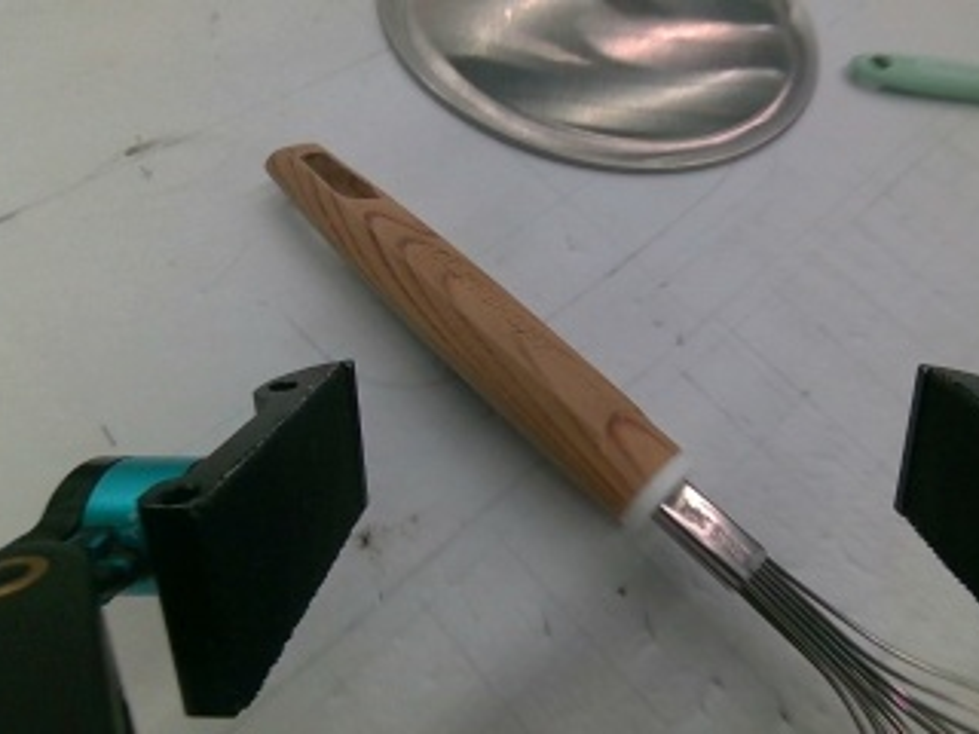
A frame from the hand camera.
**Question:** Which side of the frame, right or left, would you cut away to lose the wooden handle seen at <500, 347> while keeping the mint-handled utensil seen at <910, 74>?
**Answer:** Left.

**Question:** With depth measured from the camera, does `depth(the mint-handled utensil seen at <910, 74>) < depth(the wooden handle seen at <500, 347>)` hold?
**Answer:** No.

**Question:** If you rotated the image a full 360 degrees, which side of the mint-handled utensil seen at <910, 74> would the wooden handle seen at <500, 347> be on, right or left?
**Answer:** Left.

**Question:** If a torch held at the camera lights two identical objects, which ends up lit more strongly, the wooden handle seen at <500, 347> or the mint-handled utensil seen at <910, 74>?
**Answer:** The wooden handle.

